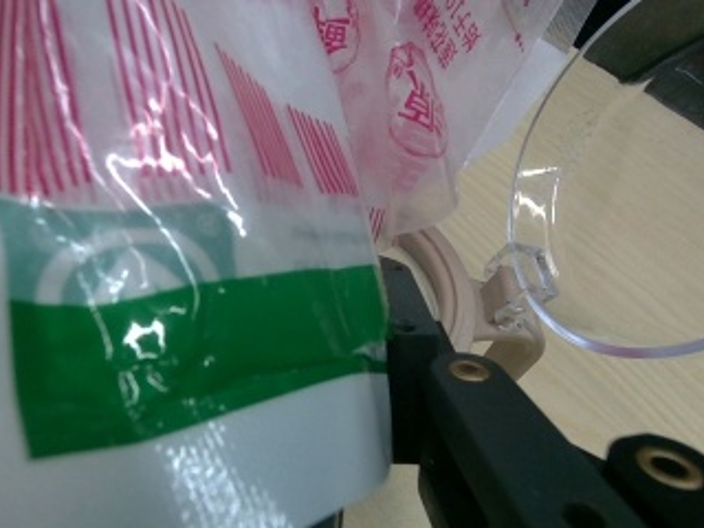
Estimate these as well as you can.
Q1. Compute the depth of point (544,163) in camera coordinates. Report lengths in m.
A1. It's roughly 0.133 m from the lens.

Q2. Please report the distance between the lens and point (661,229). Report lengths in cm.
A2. Point (661,229) sits about 33.2 cm away.

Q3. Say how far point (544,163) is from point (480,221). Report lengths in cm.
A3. approx 17.0 cm

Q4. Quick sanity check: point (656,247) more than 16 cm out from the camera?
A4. Yes

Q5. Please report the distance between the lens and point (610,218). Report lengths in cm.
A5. It's 32.6 cm away.

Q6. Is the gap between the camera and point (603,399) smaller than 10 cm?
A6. No

